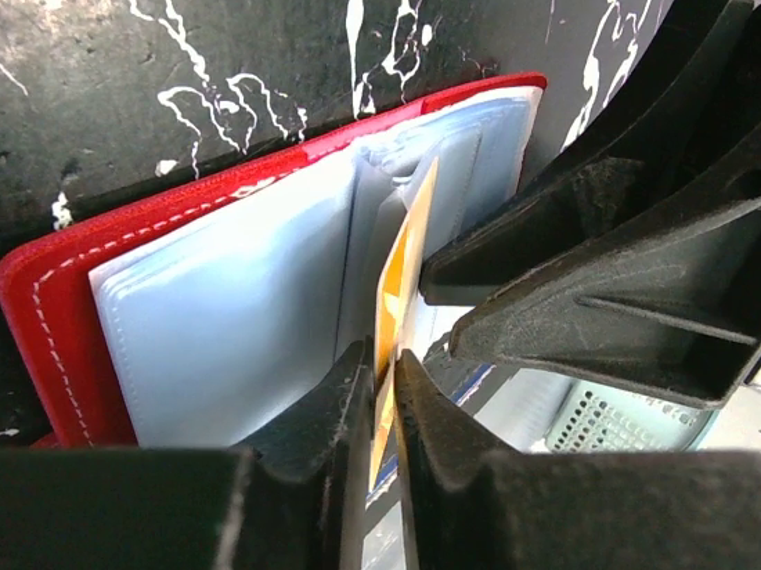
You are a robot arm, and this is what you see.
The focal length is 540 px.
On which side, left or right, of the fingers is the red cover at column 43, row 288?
Left
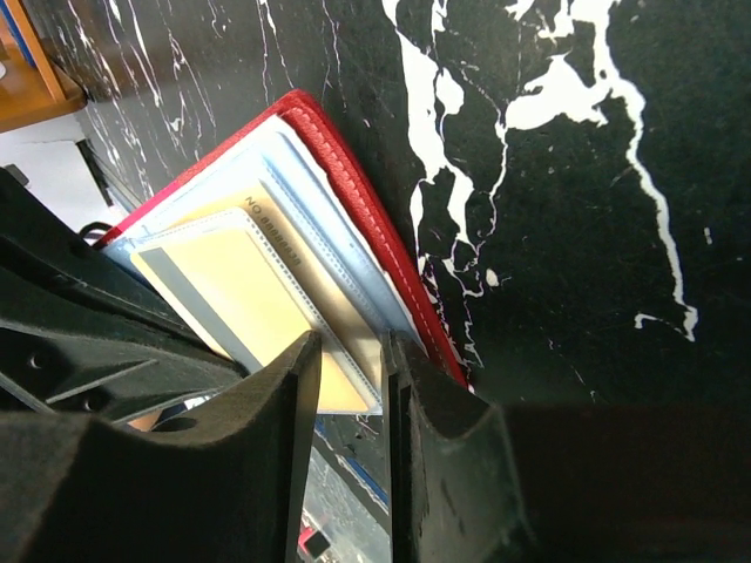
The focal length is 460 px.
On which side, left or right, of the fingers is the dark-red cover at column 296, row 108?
Left
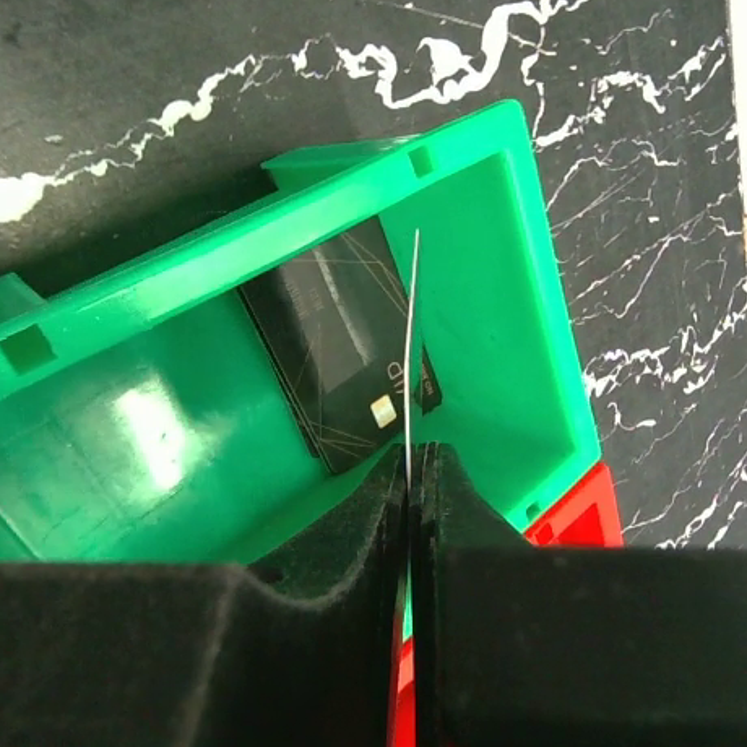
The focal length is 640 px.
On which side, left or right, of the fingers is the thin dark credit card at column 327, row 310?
Left
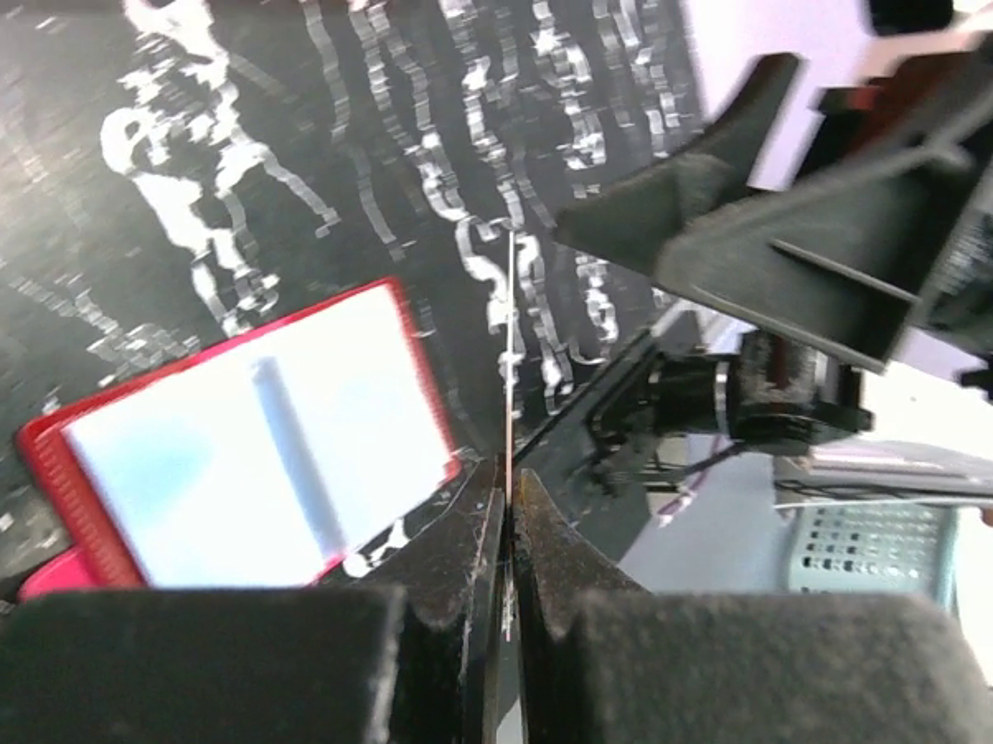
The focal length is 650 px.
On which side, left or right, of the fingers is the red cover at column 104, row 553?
Left
